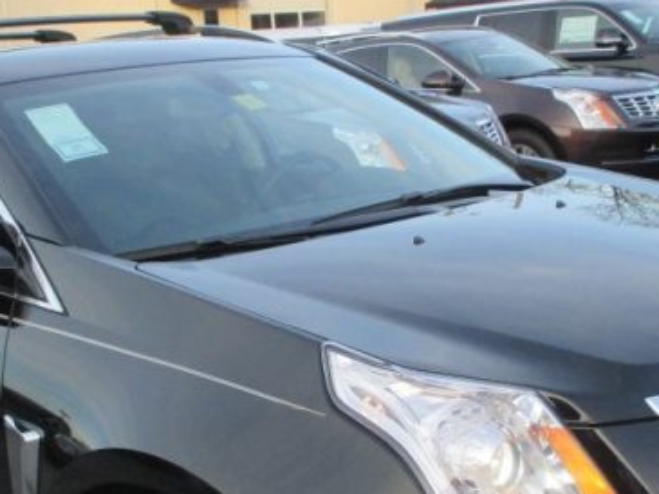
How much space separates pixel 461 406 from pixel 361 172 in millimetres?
1491

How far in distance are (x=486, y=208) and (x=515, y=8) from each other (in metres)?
12.0

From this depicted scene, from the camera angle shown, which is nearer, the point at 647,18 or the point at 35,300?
the point at 35,300

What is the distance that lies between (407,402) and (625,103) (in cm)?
883

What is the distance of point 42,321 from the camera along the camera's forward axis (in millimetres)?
2774

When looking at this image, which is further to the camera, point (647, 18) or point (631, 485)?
point (647, 18)

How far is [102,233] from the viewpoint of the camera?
9.61ft

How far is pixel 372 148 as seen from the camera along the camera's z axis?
12.1ft

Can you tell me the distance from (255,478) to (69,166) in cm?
122

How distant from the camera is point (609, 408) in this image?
82.7 inches

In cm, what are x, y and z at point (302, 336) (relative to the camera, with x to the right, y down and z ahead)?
(-5, 17, 233)

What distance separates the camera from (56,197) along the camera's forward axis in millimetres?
2988

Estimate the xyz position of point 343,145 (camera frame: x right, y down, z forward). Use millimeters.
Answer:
(42, -297, 3651)

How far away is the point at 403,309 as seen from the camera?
242 cm

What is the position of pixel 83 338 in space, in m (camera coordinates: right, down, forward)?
(-0.53, 0.20, 2.66)

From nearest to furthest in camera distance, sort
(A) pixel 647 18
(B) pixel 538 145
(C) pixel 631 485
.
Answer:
(C) pixel 631 485 → (B) pixel 538 145 → (A) pixel 647 18

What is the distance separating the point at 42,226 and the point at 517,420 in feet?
4.35

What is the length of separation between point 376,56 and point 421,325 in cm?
994

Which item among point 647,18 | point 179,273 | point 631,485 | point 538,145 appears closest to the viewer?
point 631,485

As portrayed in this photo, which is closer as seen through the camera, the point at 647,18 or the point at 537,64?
the point at 537,64

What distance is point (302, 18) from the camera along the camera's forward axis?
3767cm

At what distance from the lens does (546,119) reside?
10.5 m

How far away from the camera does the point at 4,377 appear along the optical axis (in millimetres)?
2813
